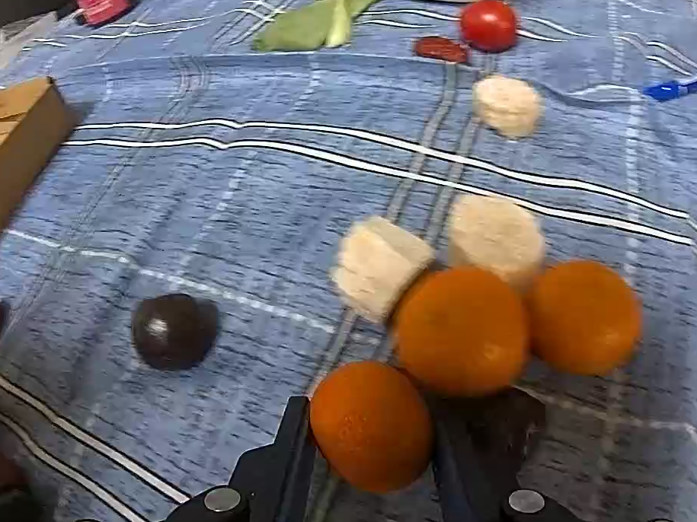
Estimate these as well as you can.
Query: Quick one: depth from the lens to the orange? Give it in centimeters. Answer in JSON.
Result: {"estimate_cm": 10.1}
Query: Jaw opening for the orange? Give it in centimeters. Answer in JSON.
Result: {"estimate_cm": 2.7}
